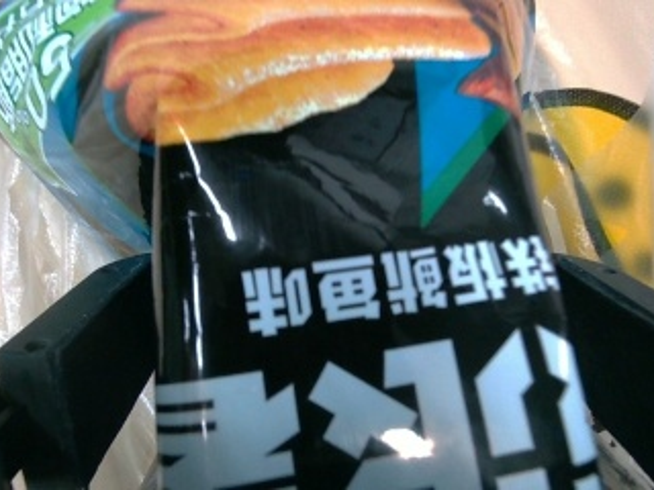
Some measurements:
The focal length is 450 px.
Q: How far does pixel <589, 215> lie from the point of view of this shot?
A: The depth is 0.148 meters.
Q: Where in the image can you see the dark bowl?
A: This photo doesn't show any dark bowl.
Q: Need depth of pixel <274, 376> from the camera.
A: Depth: 0.045 meters.
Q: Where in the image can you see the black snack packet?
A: <344, 297>
